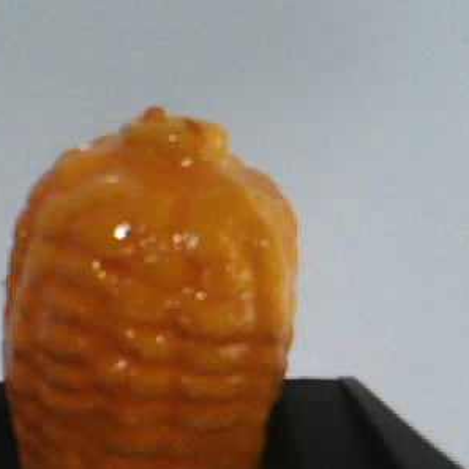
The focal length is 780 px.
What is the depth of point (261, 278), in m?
0.101
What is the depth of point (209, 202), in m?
0.097
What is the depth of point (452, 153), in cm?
23.0
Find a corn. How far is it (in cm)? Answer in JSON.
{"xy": [150, 308], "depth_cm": 9.5}
